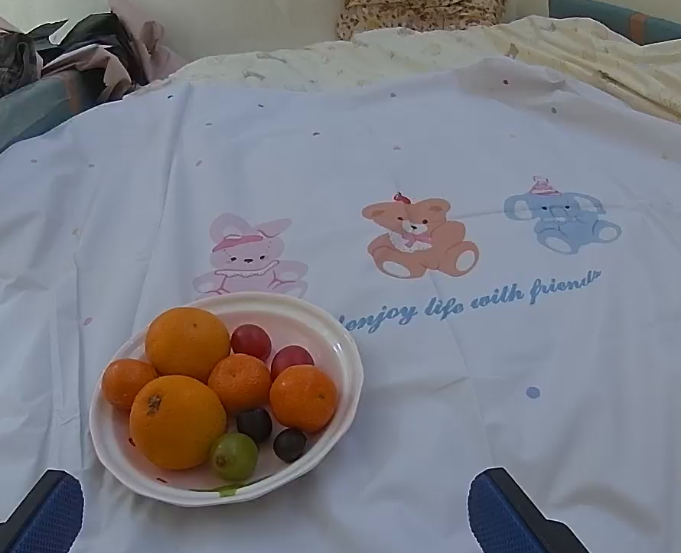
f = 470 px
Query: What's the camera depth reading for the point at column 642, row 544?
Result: 20.2 cm
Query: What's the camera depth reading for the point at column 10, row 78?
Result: 68.9 cm
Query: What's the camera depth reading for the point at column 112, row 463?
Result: 26.1 cm
